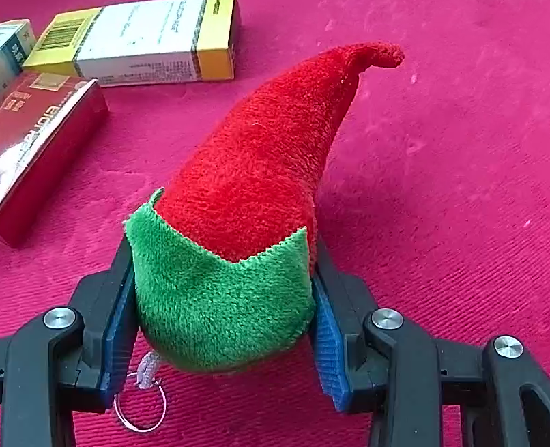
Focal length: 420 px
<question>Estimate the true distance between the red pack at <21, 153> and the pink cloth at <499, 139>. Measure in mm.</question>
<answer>Just about 210 mm.</answer>
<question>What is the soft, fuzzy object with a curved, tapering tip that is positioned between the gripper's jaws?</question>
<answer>It is a plush item resembling a chili pepper, with a metal ring attached.</answer>
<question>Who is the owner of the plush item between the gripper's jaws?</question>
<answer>The photo does not show who owns the plush item, so this cannot be determined.</answer>
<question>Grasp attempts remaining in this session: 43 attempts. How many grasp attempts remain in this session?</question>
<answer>43 attempts</answer>
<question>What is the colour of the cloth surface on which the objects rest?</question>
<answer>The cloth surface is bright pink.</answer>
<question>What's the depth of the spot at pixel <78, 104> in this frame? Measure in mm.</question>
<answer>The camera is 167 mm from the spot at pixel <78, 104>.</answer>
